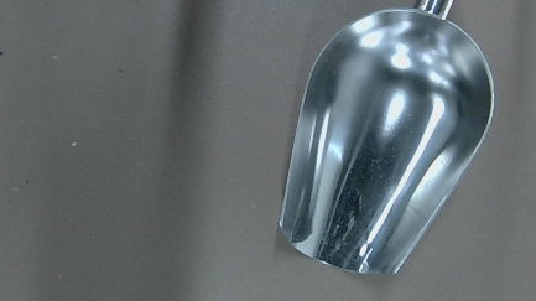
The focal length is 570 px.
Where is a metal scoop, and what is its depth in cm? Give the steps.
Position in the image: (389, 146)
Endpoints: (351, 23), (494, 94)
Size in pixels = √((494 − 351)² + (94 − 23)²) = 160 px
Physical size ≈ 8.4 cm
Distance from the camera = focal length × physical size ÷ size in pixels = 570 × 8.4 ÷ 160 = 29.9 cm
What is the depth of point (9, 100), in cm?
33.4
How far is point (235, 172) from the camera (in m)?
0.336
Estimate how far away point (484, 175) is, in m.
0.341
